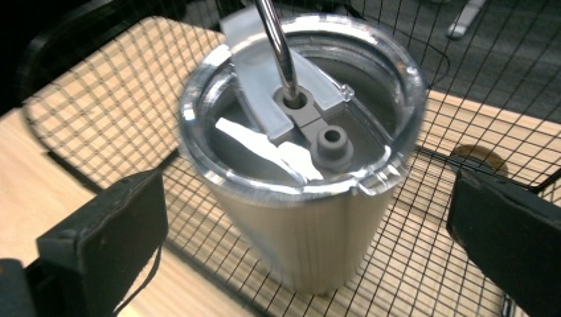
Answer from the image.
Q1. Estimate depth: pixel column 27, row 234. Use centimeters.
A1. 28.7 centimeters.

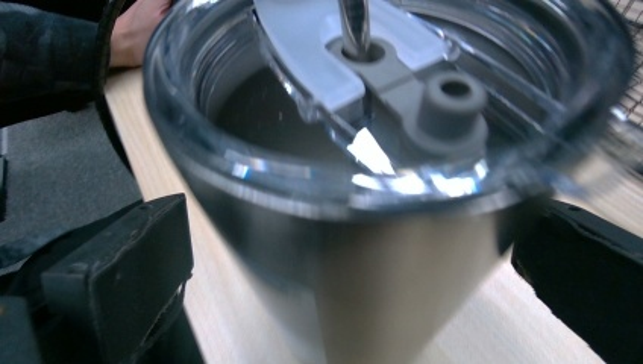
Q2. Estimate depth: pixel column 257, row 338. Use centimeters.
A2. 19.2 centimeters.

